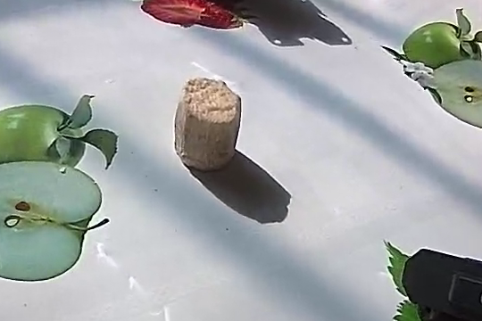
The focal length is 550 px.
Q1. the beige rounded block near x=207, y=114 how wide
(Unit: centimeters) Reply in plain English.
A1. A grasp on the beige rounded block near x=207, y=114 requires a jaw opening of about 2.4 centimeters.

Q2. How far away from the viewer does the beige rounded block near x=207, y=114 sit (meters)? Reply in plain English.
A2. The beige rounded block near x=207, y=114 has a depth from the camera of 0.201 meters.

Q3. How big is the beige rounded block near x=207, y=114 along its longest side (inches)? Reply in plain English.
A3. In real life, the beige rounded block near x=207, y=114 is about 1.4 inches long.

